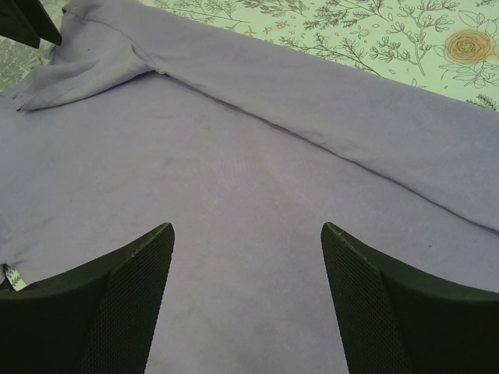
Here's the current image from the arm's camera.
Right or left: which direction should I push the small white tag at [12, 276] to widen its gap from the photo's centre line?
Left

If the camera were rotated 180 degrees about its viewing axis, would the small white tag at [12, 276] appear to the left of the gripper?
No

